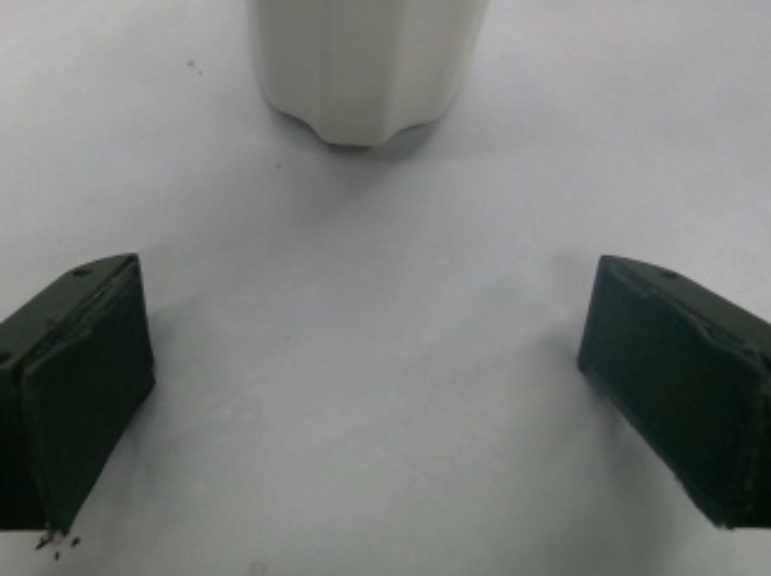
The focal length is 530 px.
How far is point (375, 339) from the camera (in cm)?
10.5
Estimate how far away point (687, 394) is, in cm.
7.0
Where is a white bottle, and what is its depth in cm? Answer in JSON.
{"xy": [361, 59], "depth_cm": 9.9}
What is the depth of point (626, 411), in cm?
8.3
